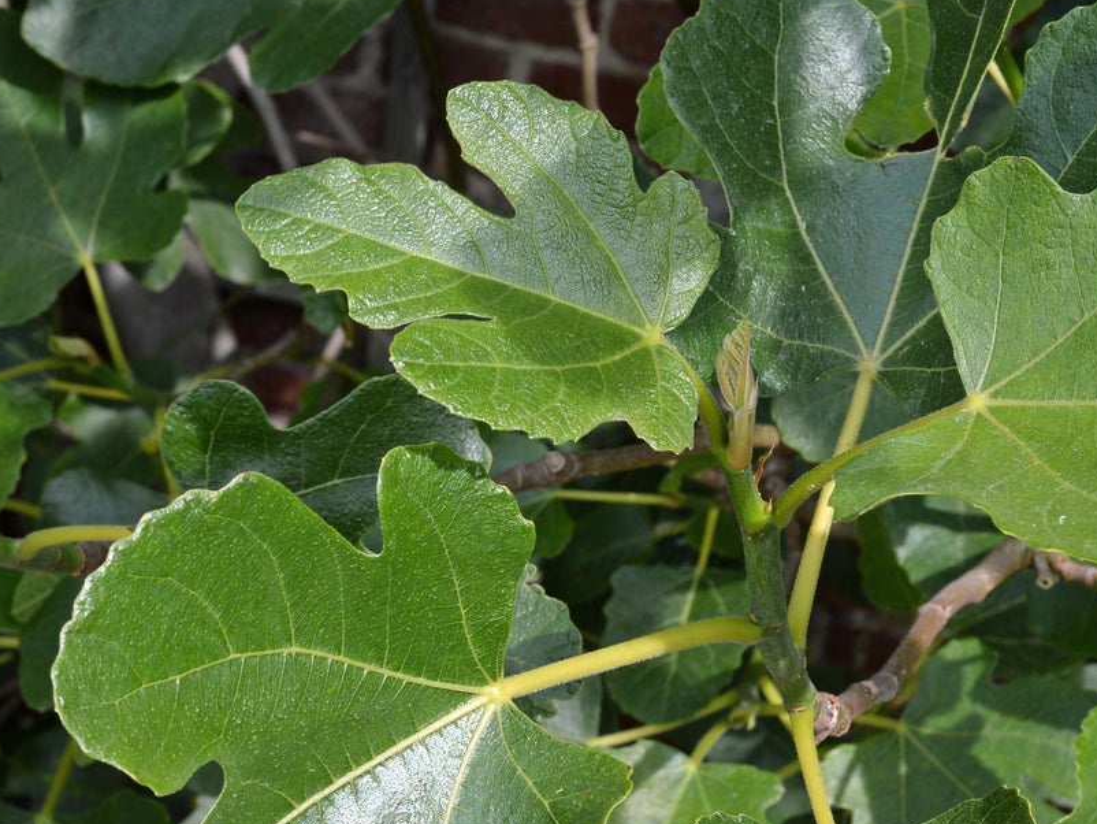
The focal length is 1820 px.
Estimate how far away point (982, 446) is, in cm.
58.6
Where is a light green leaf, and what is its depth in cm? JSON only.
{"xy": [324, 820], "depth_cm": 61.5}
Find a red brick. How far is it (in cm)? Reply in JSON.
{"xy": [505, 4], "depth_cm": 140.1}
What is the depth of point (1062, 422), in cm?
59.2
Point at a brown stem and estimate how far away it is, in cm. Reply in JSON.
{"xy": [919, 638], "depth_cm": 73.0}
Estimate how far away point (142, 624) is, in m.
0.57
